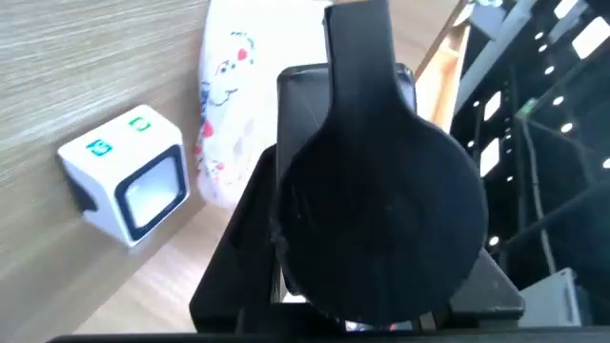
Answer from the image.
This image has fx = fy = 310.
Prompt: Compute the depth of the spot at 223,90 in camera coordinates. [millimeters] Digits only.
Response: 362

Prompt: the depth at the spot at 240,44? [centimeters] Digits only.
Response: 34.5

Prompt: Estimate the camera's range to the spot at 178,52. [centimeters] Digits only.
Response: 35.4

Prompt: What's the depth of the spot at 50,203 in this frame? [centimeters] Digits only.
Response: 31.6

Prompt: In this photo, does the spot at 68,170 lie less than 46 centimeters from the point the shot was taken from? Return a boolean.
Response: True

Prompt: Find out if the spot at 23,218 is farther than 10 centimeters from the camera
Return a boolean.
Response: True

